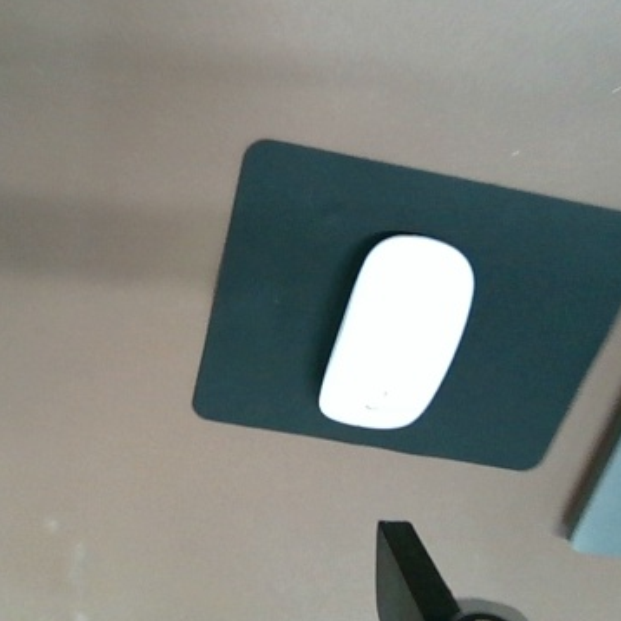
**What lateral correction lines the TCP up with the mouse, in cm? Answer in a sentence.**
That's 9.4 centimeters to the right.

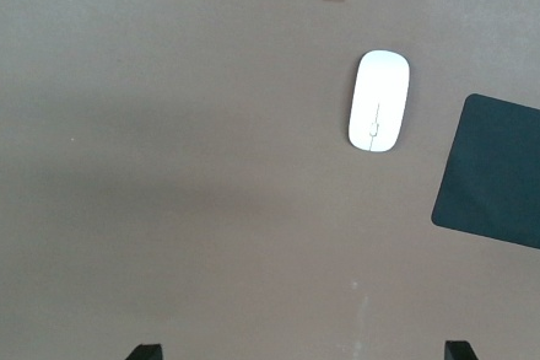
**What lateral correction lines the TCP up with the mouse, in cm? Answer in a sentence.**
That's 5.7 centimeters to the right.

